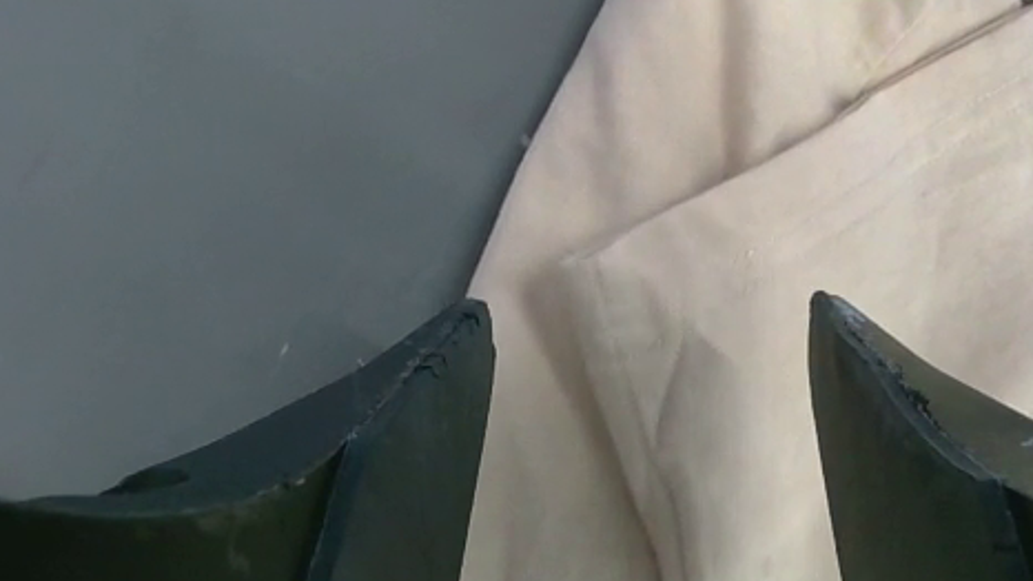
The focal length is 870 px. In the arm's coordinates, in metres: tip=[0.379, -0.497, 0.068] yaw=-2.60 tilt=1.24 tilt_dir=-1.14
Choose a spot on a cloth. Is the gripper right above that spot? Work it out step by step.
Cloth: pixel (823, 94)
Going straight down, the gripper lands at: (612, 342)
Error right in the image ≈ 0.047 m
Error up in the image ≈ 0.059 m
Image right, in the arm's axes = (cos(yaw), sin(yaw)) = (cos(-2.60), sin(-2.60)) = (-0.857, -0.516)
Image up, in the arm's axes = (-sin(yaw), cos(yaw)) = (0.516, -0.857)
Move = error right × image right + error up × image up = 0.047 × (-0.857, -0.516) + 0.059 × (0.516, -0.857) = (-0.010, -0.075) m
Goal = tip + move = (0.379, -0.497) + (-0.010, -0.075) = (0.369, -0.572) m
Distance to move = √((-0.010)² + (-0.075)²) = 0.076 m
Lined up (within 0.02 m)? 0.076 ≥ 0.02, so no
